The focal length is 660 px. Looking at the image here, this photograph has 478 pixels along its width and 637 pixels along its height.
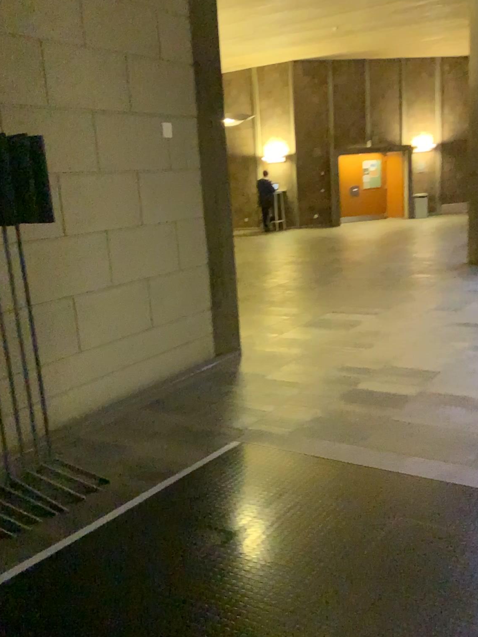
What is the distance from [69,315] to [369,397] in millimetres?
2115

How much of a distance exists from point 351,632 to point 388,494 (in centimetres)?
107

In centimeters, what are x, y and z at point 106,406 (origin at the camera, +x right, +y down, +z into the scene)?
(-94, 63, 471)

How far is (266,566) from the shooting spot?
2.53m

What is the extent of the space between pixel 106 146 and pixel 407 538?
330 centimetres

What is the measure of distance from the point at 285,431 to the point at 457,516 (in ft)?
4.47

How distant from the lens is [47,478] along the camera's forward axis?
3.53m

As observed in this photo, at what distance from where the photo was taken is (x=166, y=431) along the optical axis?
420 cm

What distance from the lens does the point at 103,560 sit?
2614mm

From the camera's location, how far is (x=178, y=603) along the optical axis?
7.59 ft

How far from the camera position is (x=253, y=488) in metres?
3.26

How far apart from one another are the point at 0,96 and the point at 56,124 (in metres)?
0.45

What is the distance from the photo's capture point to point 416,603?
2.27 m

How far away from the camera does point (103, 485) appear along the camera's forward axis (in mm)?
3502

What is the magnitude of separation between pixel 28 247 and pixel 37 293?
314 millimetres

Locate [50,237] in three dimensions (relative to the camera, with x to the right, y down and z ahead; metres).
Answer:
(-1.21, -0.52, 4.25)

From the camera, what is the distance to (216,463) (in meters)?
3.63

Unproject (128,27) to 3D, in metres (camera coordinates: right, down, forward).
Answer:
(-0.80, -2.11, 4.81)
